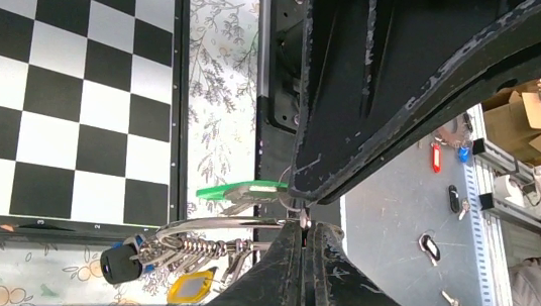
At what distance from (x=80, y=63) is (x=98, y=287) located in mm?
167

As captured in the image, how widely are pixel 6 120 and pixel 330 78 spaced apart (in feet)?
0.801

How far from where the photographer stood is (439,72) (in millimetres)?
125

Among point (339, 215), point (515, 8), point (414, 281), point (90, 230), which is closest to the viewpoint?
point (515, 8)

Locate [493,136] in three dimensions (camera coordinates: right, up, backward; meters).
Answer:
(1.553, 0.115, -2.885)

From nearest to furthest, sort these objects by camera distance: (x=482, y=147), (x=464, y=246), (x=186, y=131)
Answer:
(x=186, y=131) → (x=464, y=246) → (x=482, y=147)

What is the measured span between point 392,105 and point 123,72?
282mm

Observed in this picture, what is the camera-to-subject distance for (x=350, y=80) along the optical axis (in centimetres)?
14.4

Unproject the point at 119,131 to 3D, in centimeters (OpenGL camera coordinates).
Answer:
(-11.4, 1.6, -34.7)

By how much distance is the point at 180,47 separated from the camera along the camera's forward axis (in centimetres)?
40.9

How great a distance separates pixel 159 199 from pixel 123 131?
0.193 feet

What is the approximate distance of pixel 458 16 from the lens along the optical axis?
129 mm

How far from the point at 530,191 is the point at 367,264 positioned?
0.629 m

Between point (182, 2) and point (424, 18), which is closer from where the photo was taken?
point (424, 18)

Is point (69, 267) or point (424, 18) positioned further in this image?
point (69, 267)

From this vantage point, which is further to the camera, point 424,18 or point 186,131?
point 186,131

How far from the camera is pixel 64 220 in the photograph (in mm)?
303

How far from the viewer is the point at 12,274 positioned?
0.962 ft

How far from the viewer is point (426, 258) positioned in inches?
23.53

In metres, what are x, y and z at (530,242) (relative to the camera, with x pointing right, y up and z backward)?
(0.646, -0.222, -1.002)

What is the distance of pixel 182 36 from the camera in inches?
16.31

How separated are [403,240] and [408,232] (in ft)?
0.062

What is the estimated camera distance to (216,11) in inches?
18.95
